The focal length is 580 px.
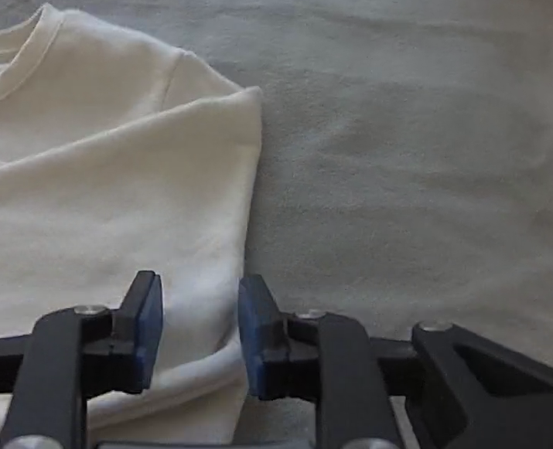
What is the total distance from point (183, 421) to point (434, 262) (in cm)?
9.9

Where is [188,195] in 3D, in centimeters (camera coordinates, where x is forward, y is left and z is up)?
(17.9, 2.8, 0.9)

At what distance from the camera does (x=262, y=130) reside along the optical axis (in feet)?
0.668

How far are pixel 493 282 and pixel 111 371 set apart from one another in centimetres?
13.7

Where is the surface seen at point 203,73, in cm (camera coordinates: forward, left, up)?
(20.9, 2.7, 5.7)

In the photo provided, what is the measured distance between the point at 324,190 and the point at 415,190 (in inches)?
1.39

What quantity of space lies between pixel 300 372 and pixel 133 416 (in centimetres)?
5.0

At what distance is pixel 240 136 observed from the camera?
196mm

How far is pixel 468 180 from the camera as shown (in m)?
0.213

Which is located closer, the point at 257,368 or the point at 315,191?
the point at 257,368

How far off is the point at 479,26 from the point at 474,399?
27.2 centimetres

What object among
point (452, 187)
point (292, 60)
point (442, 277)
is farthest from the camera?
point (292, 60)

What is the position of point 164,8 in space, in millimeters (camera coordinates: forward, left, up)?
(249, 51, 100)

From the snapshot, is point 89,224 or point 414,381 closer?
point 414,381

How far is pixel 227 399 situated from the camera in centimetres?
12.9

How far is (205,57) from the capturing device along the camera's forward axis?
0.230 metres

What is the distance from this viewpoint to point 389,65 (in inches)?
9.86

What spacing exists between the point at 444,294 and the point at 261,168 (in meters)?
0.075

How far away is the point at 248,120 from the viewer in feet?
0.654

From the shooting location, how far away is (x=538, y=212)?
0.209 metres

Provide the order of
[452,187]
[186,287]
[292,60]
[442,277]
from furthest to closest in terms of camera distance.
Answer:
[292,60], [452,187], [442,277], [186,287]

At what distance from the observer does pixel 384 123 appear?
0.225 metres

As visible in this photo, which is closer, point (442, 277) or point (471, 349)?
point (471, 349)
